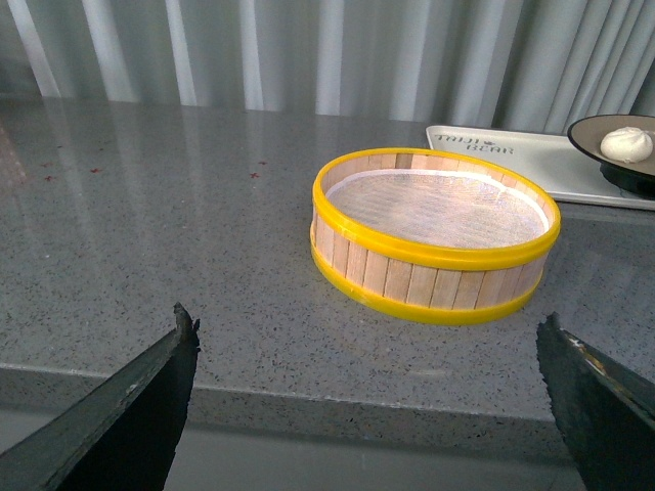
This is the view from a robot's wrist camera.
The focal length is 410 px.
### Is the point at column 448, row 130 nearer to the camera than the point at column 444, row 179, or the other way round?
the point at column 444, row 179

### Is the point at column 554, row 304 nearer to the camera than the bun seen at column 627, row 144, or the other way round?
the point at column 554, row 304

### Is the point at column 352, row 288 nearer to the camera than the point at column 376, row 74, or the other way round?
the point at column 352, row 288

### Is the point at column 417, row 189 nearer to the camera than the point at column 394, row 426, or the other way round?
the point at column 394, row 426

